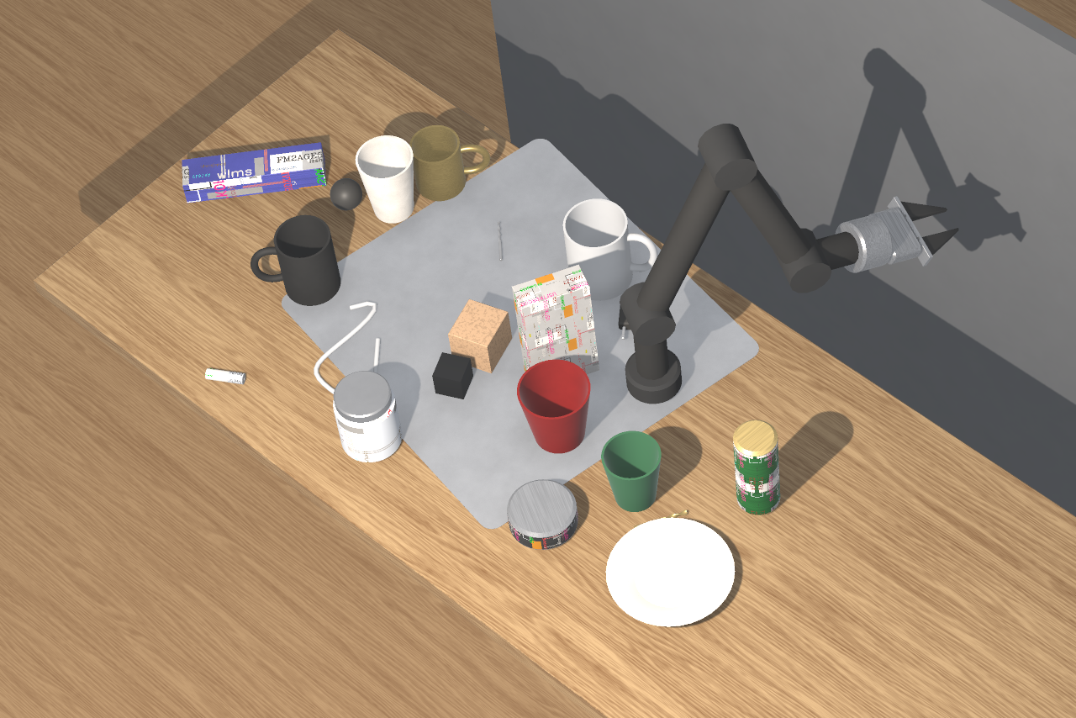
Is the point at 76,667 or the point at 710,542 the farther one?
the point at 76,667

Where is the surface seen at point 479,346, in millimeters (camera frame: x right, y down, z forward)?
(-73, -15, 3970)

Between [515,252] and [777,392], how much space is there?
411 millimetres

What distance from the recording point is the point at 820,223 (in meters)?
4.396

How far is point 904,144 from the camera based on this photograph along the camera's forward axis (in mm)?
4106

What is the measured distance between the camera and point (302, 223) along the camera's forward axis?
4073 mm

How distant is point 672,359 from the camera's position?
12.969 ft

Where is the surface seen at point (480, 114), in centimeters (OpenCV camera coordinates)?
(-9.9, -41.9, 542.6)

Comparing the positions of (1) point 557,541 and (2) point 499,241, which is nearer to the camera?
(1) point 557,541

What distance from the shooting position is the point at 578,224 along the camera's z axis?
4.051 metres

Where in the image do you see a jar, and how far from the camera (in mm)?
(366,416), 3863 mm

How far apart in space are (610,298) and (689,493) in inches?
12.59

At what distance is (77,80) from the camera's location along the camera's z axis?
5556 mm

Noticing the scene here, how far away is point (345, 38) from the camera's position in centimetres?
437.5

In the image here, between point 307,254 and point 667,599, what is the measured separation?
71.1 centimetres

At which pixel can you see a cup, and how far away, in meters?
[632,469], 3.878 meters

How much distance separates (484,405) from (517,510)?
0.194 meters

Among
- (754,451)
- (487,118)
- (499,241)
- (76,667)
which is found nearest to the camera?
(754,451)

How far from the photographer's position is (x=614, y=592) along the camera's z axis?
378.0cm
